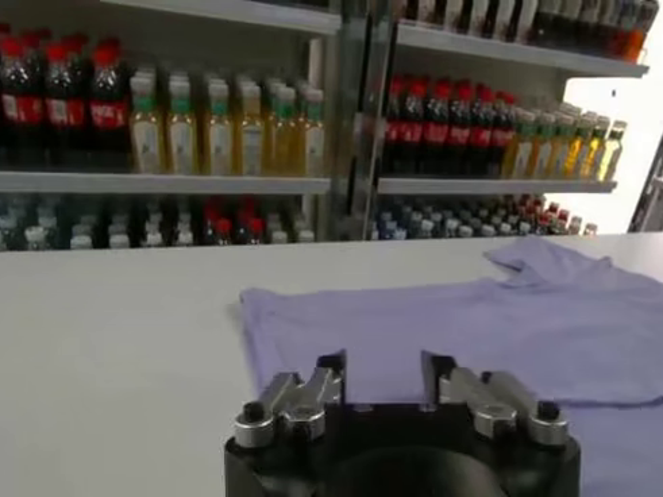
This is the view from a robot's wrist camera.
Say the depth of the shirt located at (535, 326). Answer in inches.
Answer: 17.3 inches.
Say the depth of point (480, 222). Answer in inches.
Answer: 53.3 inches.
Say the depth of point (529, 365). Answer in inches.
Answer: 15.0 inches.
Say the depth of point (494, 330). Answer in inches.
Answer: 16.8 inches.
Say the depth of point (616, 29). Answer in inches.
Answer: 47.8 inches.
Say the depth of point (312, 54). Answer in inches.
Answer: 49.2 inches.
